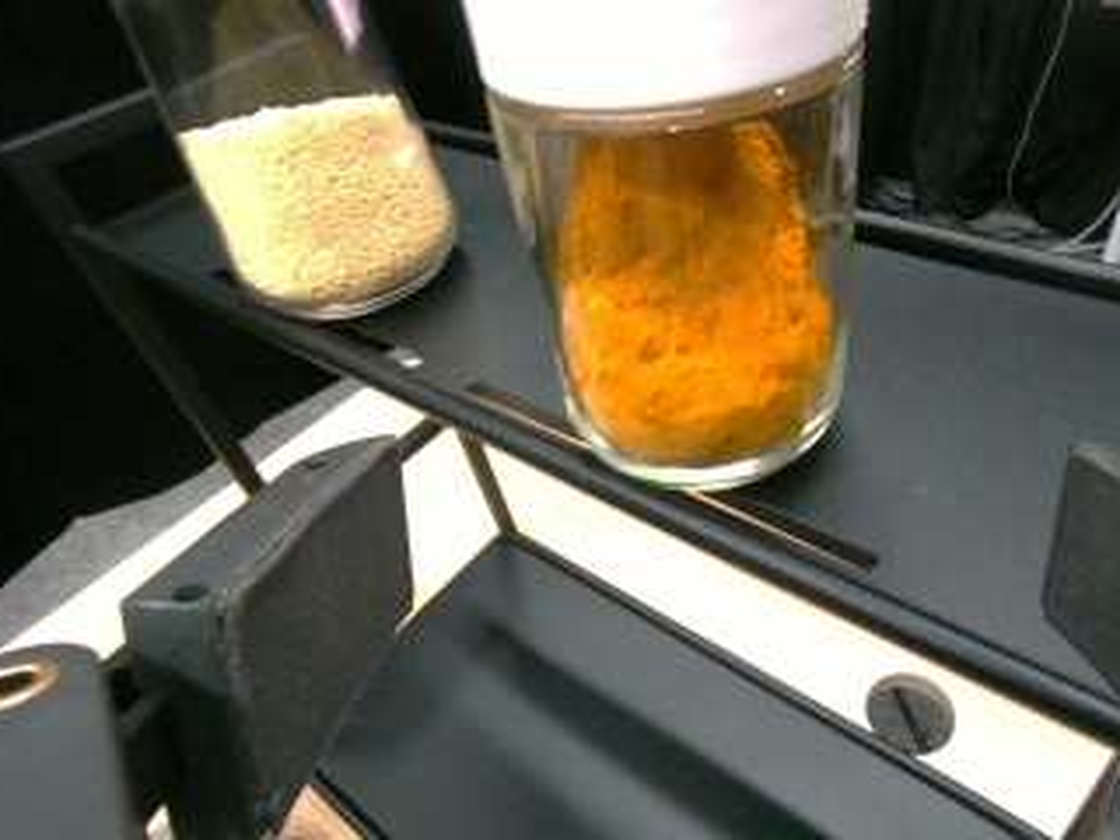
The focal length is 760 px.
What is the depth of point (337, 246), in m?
0.19
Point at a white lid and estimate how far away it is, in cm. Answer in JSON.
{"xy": [572, 54], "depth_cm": 10.0}
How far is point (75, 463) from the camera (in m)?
1.09
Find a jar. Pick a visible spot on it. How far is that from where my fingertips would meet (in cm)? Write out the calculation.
Where the fingertips would meet: at (720, 464), depth ≈ 11.2 cm
Jar: at (281, 103), depth ≈ 17.4 cm
Forward = object depth - fingertip depth = 17.4 - 11.2 = 6.2 cm
Right of the fingertips ≈ -9.6 cm
Down from the fingertips ≈ -8.0 cm
Distance = sqrt(forward^2 + right^2 + down^2) = sqrt(6.2^2 + (-9.6)^2 + (-8.0)^2) = 13.9 cm
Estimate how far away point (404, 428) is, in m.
0.63
